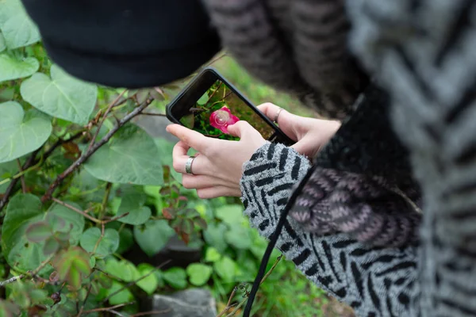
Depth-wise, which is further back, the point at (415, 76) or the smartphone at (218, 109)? the smartphone at (218, 109)
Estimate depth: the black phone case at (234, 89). 88.4 cm
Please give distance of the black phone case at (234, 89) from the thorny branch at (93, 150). 18.1 cm
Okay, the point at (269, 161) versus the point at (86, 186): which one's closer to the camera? the point at (269, 161)
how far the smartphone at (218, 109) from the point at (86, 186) 26.0 cm
